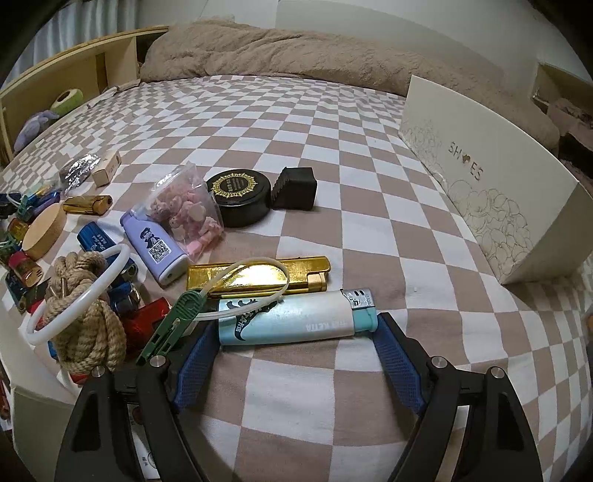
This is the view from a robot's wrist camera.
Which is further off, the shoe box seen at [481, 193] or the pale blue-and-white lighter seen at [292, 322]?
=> shoe box
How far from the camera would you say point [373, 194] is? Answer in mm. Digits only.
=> 190
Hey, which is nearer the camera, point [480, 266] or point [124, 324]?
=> point [124, 324]
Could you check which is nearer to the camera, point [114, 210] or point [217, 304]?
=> point [217, 304]
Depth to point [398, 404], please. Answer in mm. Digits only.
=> 82
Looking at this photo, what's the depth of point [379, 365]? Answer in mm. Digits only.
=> 95
